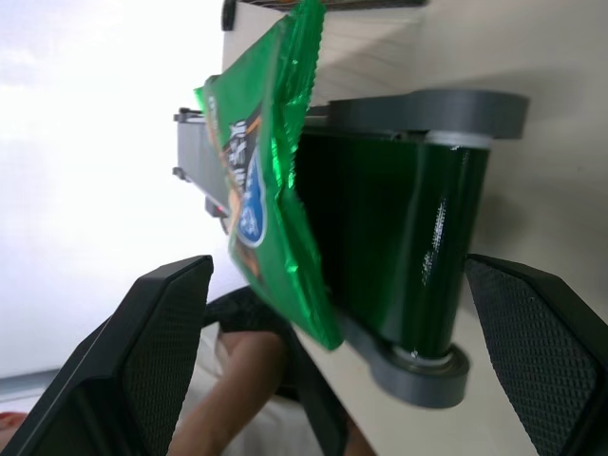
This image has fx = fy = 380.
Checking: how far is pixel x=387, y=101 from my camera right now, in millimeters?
127
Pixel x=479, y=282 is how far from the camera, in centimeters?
9.4
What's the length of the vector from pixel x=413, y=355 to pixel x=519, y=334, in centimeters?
6.1
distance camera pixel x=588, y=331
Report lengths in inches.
2.5
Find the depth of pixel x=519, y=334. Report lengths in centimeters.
7.8
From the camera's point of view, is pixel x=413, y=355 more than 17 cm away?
Nope.
